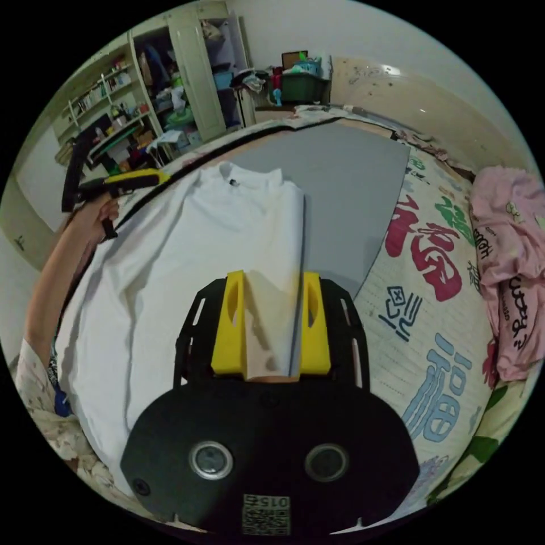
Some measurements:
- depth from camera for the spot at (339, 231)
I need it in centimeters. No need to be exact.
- 30 centimeters
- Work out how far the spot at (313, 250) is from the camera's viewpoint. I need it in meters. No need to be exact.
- 0.28 meters
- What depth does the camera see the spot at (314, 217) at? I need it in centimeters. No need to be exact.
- 32 centimeters
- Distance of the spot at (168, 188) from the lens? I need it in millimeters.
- 504 millimeters
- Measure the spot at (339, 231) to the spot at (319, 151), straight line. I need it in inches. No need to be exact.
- 18 inches
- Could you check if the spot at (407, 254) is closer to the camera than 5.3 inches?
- No
